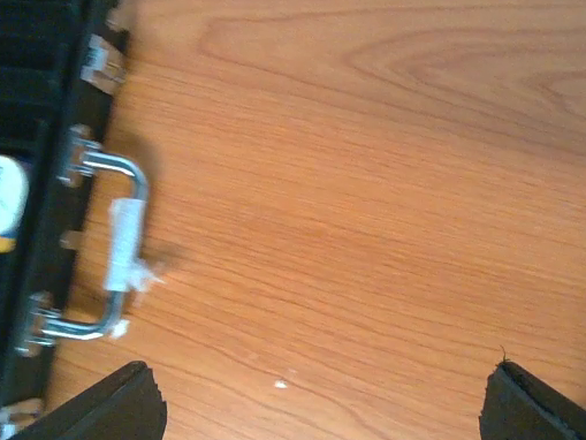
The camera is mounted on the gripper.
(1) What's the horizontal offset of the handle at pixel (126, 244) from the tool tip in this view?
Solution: 10.8 cm to the left.
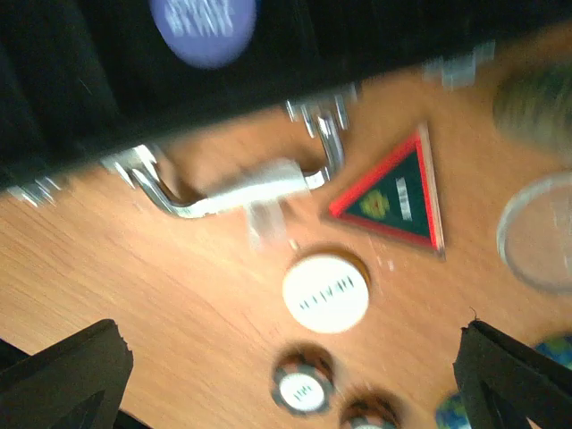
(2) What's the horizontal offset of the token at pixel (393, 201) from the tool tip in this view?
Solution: 5.3 cm to the right.
